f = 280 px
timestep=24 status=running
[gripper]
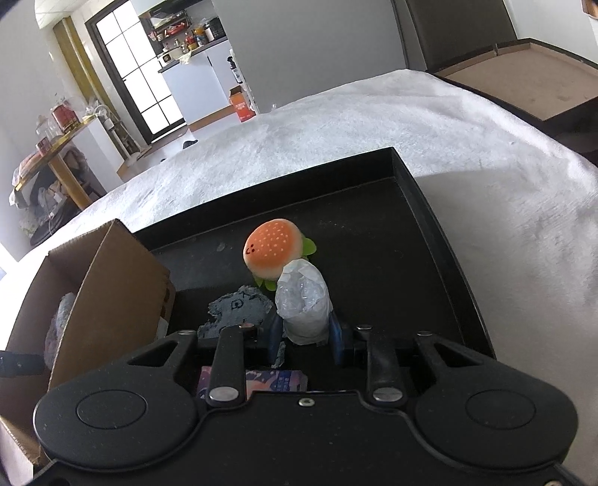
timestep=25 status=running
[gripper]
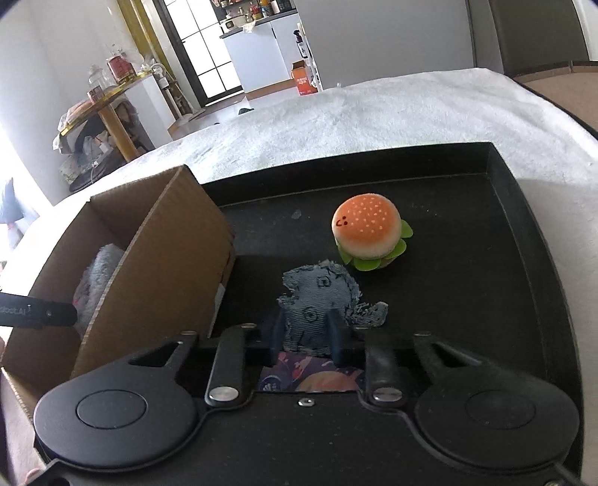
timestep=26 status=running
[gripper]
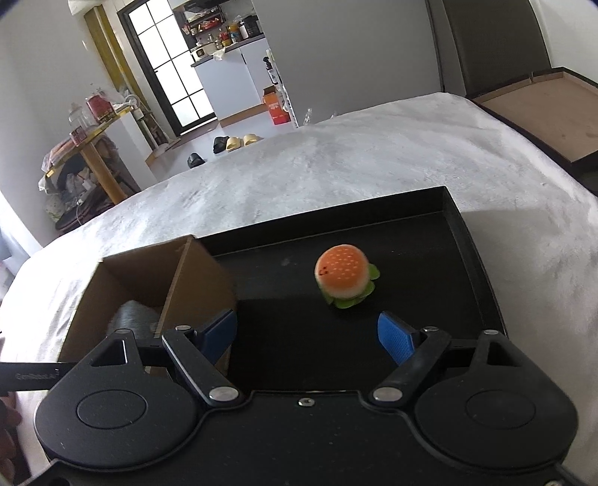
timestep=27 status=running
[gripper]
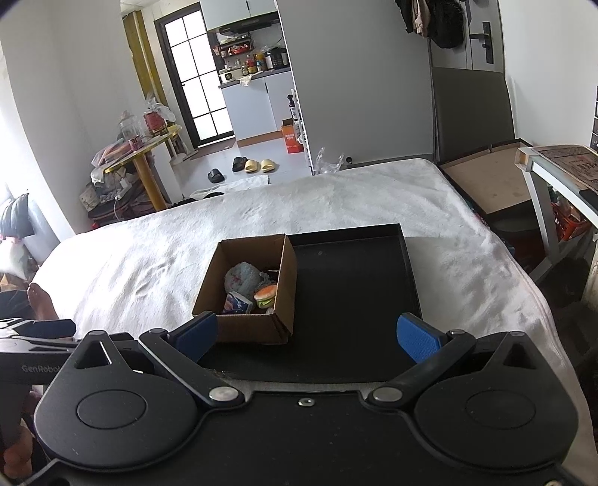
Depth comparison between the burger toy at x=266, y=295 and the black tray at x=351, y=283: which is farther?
black tray
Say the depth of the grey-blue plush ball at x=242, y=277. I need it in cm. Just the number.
49.4
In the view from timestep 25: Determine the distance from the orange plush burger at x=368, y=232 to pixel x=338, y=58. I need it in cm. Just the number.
133.8
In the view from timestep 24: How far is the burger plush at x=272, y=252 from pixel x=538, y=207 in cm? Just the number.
21.3
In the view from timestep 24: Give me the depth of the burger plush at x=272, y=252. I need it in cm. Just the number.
18.9
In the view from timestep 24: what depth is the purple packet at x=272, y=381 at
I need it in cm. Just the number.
13.9
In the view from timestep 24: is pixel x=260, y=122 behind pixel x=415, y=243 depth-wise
Yes
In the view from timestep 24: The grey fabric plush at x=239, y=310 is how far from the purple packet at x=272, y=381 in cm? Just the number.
5.7
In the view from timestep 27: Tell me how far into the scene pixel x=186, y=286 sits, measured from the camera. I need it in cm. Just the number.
60.9
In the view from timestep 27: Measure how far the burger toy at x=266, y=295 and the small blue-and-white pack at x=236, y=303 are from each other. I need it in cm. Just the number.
5.7
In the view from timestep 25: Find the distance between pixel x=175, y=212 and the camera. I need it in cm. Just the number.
15.5
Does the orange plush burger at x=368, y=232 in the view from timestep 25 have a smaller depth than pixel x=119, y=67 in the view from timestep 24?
Yes
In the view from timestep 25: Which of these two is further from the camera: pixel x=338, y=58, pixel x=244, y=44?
pixel x=244, y=44
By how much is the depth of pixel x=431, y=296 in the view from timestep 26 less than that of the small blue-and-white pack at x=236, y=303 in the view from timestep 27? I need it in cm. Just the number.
24.0
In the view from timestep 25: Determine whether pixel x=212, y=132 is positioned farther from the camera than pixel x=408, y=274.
Yes
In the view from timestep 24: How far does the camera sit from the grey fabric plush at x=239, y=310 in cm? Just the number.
17.9
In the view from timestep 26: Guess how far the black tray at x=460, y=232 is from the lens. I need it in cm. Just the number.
22.3
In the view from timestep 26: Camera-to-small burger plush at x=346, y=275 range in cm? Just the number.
22.0
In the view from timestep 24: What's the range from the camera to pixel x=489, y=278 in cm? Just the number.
15.0
